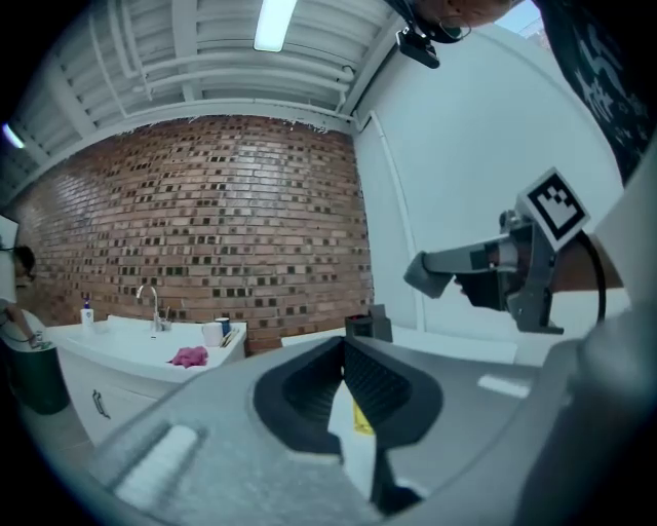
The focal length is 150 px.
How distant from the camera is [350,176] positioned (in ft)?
3.83

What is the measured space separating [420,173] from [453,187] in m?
0.21

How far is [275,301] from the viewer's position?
0.82 m

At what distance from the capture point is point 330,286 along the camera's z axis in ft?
3.13

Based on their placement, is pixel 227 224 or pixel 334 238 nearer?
pixel 227 224

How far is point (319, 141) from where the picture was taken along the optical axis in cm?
112.2

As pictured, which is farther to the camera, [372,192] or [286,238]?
[372,192]

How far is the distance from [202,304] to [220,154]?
984mm

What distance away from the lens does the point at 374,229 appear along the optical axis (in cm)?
105.9

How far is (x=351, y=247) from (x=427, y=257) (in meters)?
0.89

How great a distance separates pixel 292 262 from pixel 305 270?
0.306 ft

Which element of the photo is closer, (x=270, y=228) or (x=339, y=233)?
(x=270, y=228)

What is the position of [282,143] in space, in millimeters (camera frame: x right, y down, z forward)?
(-406, -901, 992)

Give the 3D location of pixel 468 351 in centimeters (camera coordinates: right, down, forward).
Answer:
(42.7, 29.5, 36.1)

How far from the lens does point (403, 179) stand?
78.2cm

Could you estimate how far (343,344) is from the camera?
4.06 inches

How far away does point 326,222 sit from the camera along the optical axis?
40.14 inches
